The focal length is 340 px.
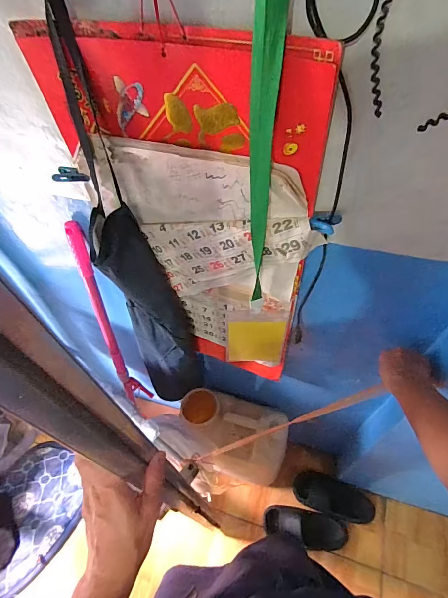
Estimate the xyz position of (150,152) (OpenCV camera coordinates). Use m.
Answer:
(-0.096, -0.192, 0.452)

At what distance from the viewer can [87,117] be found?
0.450 metres

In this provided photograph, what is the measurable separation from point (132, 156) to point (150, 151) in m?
0.041

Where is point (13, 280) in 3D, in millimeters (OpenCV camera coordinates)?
(-575, -49, 940)

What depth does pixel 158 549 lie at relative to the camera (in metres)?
1.092

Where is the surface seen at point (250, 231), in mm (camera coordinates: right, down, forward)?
(37, -94, 476)

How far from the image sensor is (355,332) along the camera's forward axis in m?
0.732

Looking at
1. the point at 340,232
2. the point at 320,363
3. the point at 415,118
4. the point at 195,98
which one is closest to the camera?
the point at 415,118

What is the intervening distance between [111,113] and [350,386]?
0.732 meters

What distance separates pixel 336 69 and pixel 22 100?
43.5cm

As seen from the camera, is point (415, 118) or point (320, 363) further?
point (320, 363)

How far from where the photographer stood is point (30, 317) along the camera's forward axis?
101.4 centimetres

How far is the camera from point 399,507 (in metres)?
1.155

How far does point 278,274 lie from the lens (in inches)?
21.14

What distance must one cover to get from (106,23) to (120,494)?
480 millimetres

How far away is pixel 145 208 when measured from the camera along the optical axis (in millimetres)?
551

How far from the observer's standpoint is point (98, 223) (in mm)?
553

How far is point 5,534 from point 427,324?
4.953 feet

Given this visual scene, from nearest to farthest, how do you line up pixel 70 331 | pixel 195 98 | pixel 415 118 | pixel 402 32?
pixel 402 32 < pixel 415 118 < pixel 195 98 < pixel 70 331

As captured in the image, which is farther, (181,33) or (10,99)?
(10,99)

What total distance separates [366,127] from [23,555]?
1.602 metres

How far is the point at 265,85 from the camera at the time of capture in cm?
33.4

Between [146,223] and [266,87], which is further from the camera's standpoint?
[146,223]
